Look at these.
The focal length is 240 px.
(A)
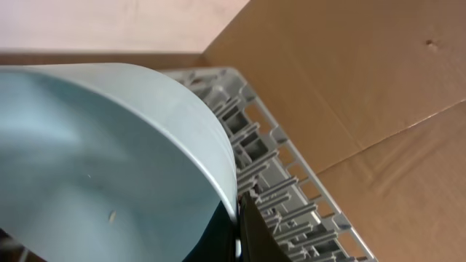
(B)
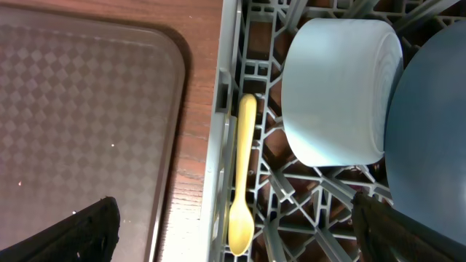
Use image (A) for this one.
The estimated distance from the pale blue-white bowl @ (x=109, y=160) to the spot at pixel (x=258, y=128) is 33.1 centimeters.
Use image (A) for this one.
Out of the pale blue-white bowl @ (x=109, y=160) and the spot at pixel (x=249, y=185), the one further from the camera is the spot at pixel (x=249, y=185).
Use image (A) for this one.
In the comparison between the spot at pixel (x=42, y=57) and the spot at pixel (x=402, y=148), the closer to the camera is the spot at pixel (x=42, y=57).
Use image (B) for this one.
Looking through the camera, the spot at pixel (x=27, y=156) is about 27.6 centimeters away.
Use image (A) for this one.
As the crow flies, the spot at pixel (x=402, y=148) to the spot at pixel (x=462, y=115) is 10.5 centimeters.
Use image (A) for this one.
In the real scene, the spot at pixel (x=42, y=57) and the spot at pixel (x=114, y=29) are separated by 9.6 centimeters, point to point.
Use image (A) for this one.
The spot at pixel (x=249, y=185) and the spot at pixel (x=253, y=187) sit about 1.5 centimeters from each other.
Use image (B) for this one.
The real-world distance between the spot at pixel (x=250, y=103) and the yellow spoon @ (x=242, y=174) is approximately 7.3 centimeters.
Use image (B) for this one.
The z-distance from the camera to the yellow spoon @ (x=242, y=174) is 24.1 centimeters.
